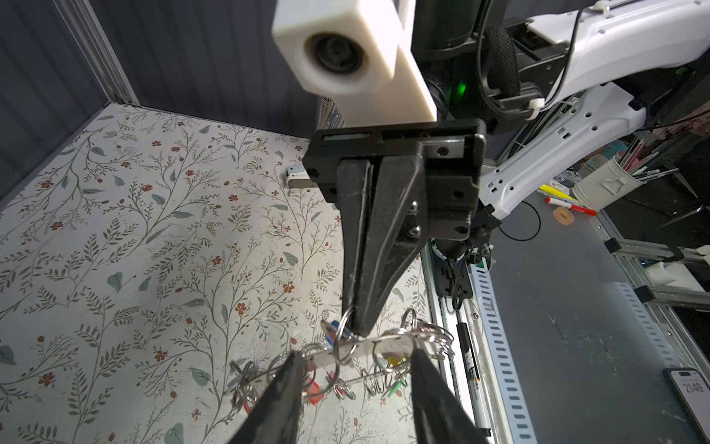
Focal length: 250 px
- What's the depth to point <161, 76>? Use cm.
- Point <161, 76> sits about 57.9 centimeters away.
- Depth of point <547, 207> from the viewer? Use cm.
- About 67.1 centimeters from the camera.
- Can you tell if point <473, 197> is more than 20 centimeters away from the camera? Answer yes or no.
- no
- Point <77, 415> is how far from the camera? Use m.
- Roughly 0.285 meters from the viewpoint.
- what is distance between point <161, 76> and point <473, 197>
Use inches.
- Roughly 29.3 inches in a straight line.
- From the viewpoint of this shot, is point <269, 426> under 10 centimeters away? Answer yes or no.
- yes
